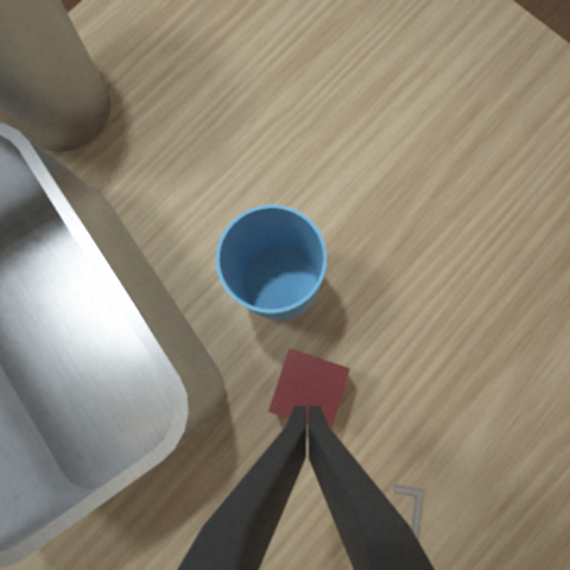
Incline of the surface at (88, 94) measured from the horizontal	82 deg
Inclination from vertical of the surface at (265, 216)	0 deg
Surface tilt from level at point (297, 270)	0 deg
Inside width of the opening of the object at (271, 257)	1.8 in
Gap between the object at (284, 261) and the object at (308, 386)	0.6 in
